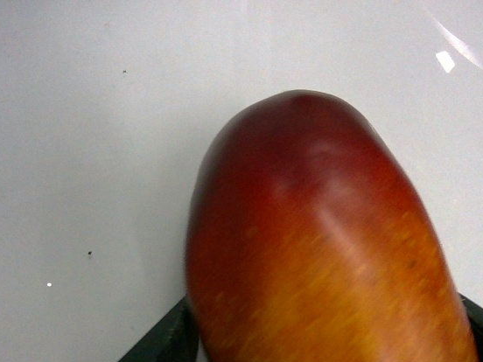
Is the mango positioned less than 2 centimetres from the arm's fingertips? Yes or no?
No
If the gripper moves 7 centimetres in the direction it points, is it still short of the white scale, or not? Yes or no?
No
Does the direction the gripper faces take it within 5 centimetres of the white scale? Yes or no?
No
